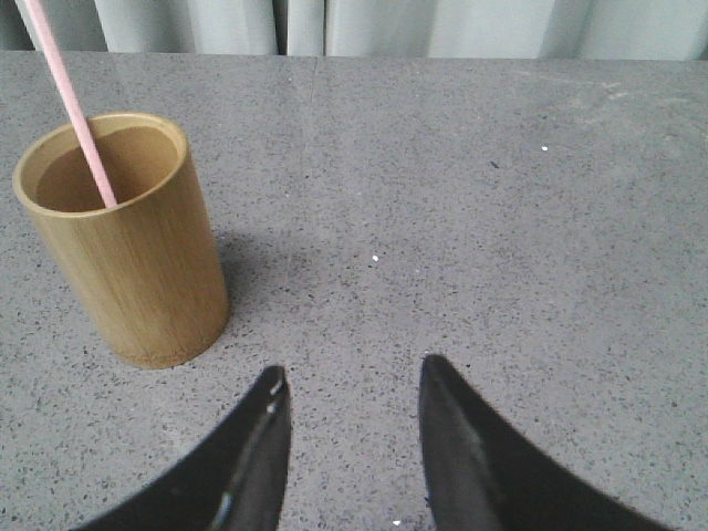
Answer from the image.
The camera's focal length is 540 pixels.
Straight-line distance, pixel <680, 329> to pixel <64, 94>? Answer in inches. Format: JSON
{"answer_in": 15.2}
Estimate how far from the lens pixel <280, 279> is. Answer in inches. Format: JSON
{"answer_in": 15.0}
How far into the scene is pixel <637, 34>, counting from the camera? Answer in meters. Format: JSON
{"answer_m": 0.599}
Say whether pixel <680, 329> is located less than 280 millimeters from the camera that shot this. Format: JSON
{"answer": false}
